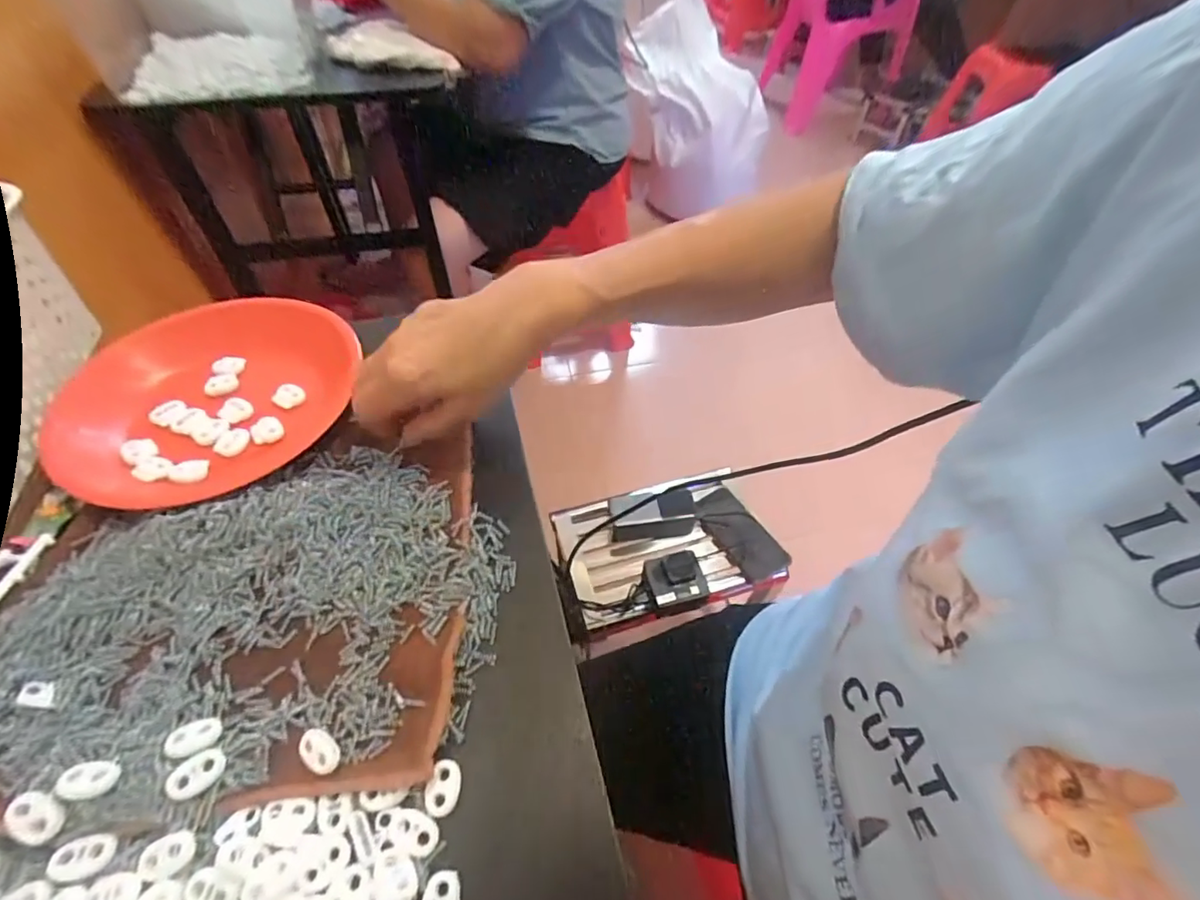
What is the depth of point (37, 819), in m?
0.227
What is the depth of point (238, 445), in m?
0.384
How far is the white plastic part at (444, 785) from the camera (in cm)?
25.1
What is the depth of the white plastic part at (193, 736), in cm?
25.7
